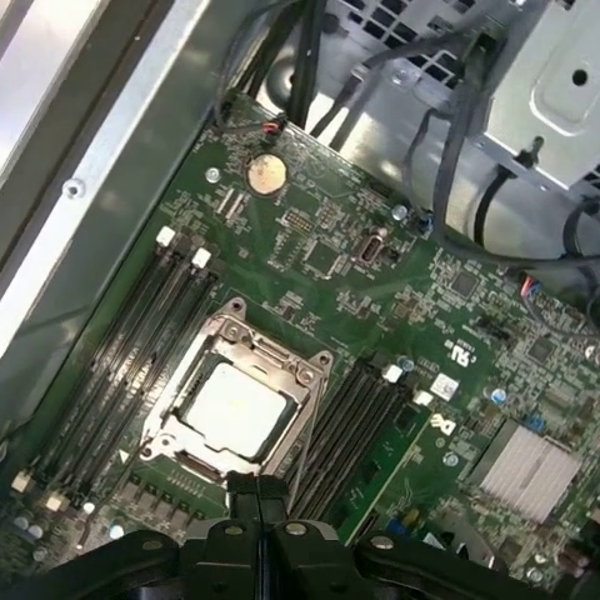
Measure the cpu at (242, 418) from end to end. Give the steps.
True span ≈ 4.5 cm
Edge pixels: (200, 390), (268, 435)
Span in pixels = sqrt((268 - 200)^2 + (435 - 390)^2) = 82 px
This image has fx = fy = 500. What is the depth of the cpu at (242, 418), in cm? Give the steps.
Depth = focal length * true span / span in pixels = 500 * 4.5 / 82 = 27.4 cm
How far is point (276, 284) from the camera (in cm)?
26.9
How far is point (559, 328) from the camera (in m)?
0.277
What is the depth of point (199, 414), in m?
0.267
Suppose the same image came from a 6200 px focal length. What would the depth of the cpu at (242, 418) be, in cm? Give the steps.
Depth = focal length * true span / span in pixels = 6200 * 4.5 / 82 = 340.2 cm
